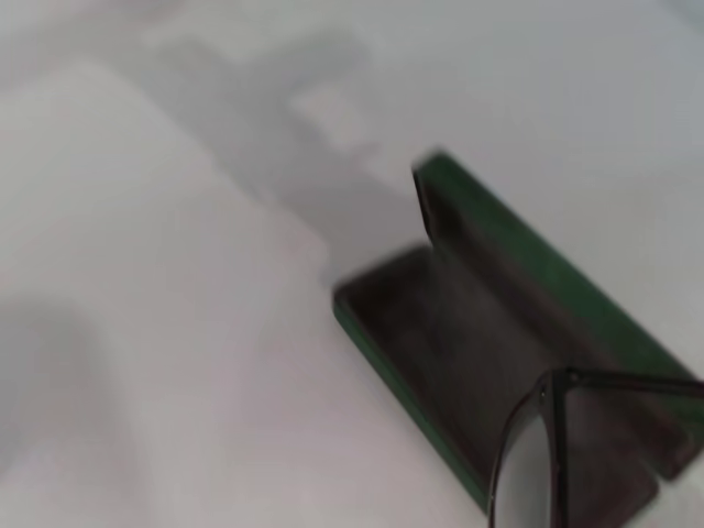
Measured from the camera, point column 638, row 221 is 37.3 cm away.
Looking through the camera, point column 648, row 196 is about 38.5 cm away.
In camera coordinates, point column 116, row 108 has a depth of 40.5 cm.
